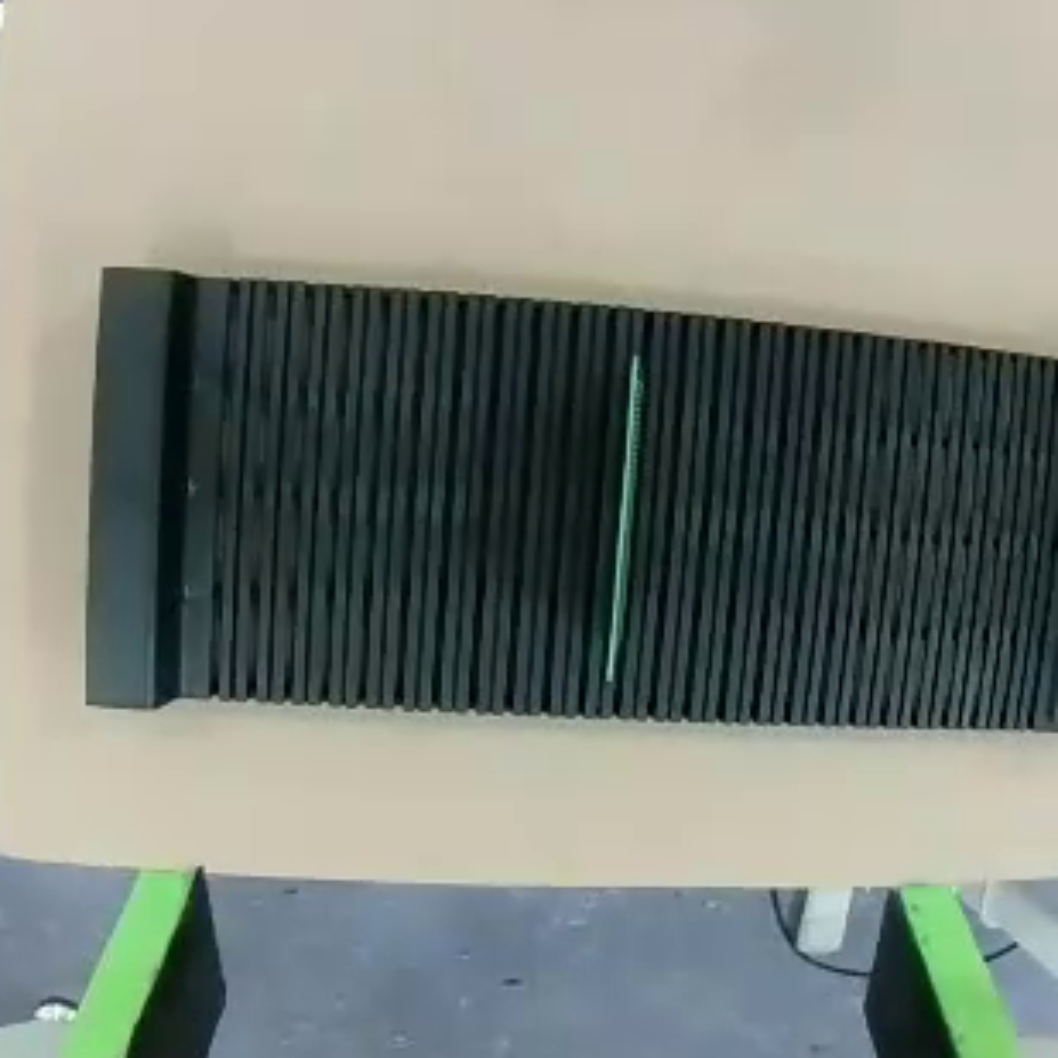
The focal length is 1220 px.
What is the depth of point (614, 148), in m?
0.52
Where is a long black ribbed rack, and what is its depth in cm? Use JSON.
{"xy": [374, 498], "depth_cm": 50.9}
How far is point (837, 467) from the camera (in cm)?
52.9
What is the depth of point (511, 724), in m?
0.55
